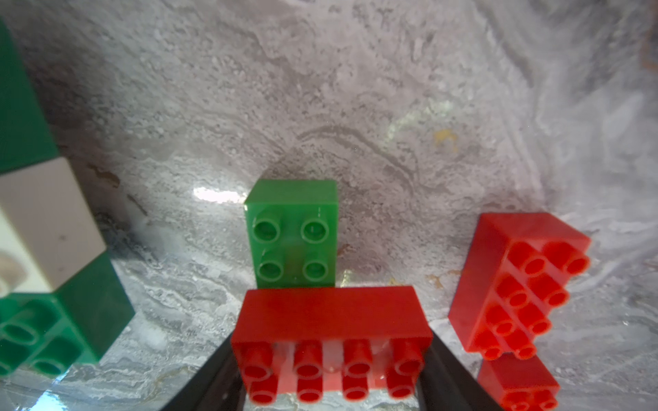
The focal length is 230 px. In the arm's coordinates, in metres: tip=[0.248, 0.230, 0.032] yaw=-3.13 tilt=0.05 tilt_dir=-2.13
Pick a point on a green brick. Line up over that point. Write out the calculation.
Green brick: pixel (291, 209)
Where the gripper would land: (330, 333)
Error right in the picture ≈ -0.013 m
Error up in the picture ≈ 0.051 m
Picture right, in the arm's axes = (cos(yaw), sin(yaw)) = (cos(-3.13), sin(-3.13)) = (-1.000, -0.012)
Picture up, in the arm's axes = (-sin(yaw), cos(yaw)) = (0.012, -1.000)
Move = error right × picture right + error up × picture up = -0.013 × (-1.000, -0.012) + 0.051 × (0.012, -1.000) = (0.014, -0.051) m
Target = tip + move = (0.248, 0.230) + (0.014, -0.051) = (0.262, 0.179) m
Length of the move = √(0.014² + (-0.051)²) = 0.053 m
Lined up already (within 0.02 m)? 0.053 ≥ 0.02, so no
